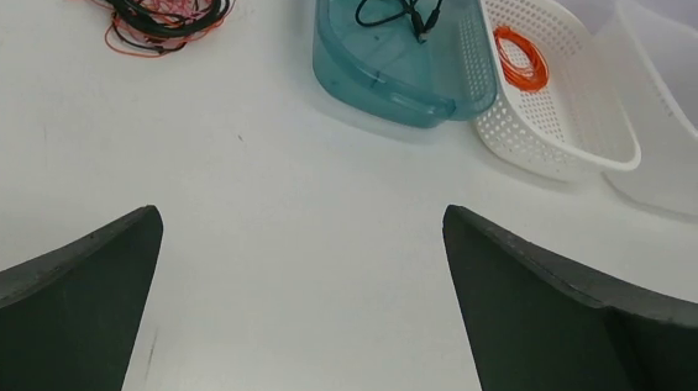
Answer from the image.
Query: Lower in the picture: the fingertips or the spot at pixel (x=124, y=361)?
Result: The spot at pixel (x=124, y=361).
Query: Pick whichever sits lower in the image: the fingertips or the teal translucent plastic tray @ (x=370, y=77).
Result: The fingertips.
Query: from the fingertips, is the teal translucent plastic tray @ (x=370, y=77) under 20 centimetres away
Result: No.
